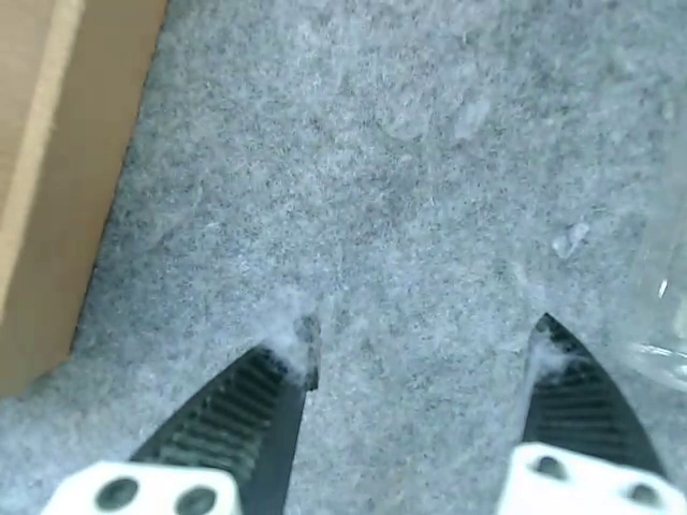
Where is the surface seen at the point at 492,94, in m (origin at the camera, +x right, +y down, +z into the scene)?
(0.042, -0.046, 0.138)

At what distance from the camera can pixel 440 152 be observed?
141 mm

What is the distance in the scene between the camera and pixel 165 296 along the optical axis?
6.04 inches

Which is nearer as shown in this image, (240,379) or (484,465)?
(240,379)

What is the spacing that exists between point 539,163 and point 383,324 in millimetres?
66

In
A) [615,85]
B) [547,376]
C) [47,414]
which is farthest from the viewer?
[47,414]

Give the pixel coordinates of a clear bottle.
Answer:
(664,311)

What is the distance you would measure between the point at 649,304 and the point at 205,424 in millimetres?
129

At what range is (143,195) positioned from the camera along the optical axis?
0.15 metres

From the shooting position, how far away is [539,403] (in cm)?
9.2

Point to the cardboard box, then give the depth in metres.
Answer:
(43, 182), 0.112 metres

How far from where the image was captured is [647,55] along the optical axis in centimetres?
13.3

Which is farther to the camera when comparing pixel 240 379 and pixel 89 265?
pixel 89 265

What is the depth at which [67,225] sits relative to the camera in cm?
12.8

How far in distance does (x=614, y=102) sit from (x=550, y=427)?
9.7 cm

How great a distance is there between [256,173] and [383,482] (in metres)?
0.11

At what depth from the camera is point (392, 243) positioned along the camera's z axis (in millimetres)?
146

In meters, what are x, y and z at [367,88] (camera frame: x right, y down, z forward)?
(0.007, -0.049, 0.140)

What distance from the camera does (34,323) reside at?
0.13 metres
